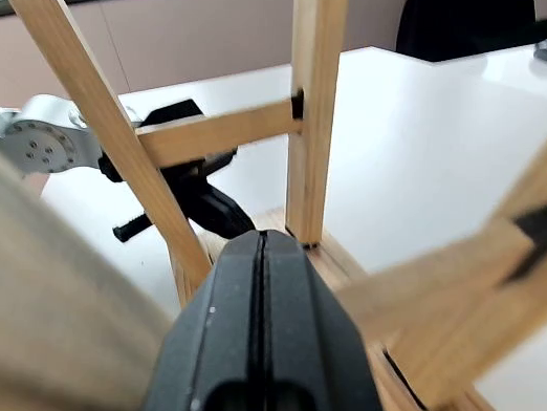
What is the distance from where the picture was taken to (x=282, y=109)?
0.646ft

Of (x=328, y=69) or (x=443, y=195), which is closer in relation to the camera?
(x=328, y=69)

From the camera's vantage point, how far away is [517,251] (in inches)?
4.45

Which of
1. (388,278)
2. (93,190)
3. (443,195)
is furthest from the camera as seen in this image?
(93,190)

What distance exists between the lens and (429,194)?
337 millimetres

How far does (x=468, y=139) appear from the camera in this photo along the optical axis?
423mm

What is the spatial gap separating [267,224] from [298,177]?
9.0 centimetres

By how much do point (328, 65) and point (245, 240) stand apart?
12.9cm

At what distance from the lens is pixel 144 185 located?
18.4 centimetres

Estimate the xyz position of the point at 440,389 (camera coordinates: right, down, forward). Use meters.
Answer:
(0.084, 0.092, 0.156)

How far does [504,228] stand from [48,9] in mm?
197

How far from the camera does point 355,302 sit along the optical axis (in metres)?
0.11

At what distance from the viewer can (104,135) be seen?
164 millimetres

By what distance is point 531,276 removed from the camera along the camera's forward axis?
4.80 inches

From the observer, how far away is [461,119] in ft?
1.58

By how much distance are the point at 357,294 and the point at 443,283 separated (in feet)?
0.10

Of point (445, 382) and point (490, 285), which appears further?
point (445, 382)

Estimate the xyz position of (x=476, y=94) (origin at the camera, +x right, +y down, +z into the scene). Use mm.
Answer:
(341, -185, 548)

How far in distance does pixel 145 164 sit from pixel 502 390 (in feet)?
0.80

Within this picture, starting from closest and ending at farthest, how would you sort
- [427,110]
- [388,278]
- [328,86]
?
1. [388,278]
2. [328,86]
3. [427,110]

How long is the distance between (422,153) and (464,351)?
1.025 ft

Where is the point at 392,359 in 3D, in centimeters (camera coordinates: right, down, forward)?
(7.0, 9.0, 18.3)

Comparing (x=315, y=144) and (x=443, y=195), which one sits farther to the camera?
(x=443, y=195)
